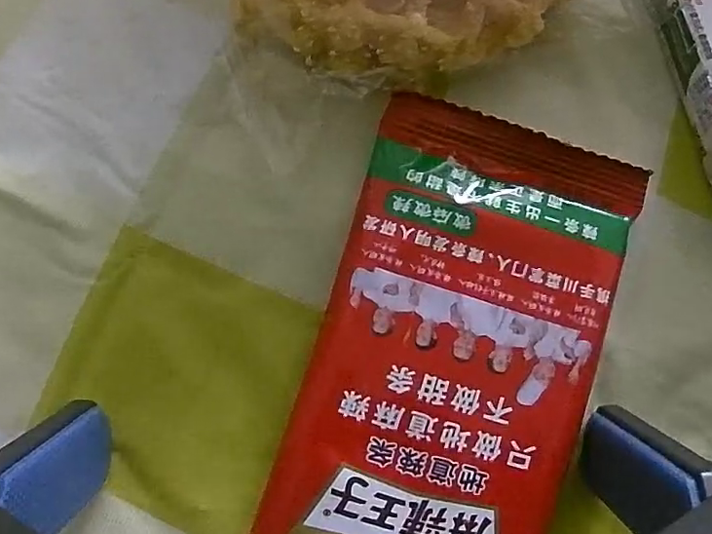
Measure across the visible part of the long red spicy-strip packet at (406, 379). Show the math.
Real size ≈ 5.6 cm
Edges: (313, 349), (577, 434)
Size in pixels = √((577 − 313)² + (434 − 349)²) = 277 px
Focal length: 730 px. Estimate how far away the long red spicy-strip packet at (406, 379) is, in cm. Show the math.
Depth = focal length × real size ÷ size in pixels = 730 × 5.6 ÷ 277 = 14.8 cm
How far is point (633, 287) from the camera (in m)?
0.154
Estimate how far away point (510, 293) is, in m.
0.146
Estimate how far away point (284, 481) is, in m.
0.137
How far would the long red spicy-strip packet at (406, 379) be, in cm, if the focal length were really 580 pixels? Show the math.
Depth = focal length × real size ÷ size in pixels = 580 × 5.6 ÷ 277 = 11.7 cm
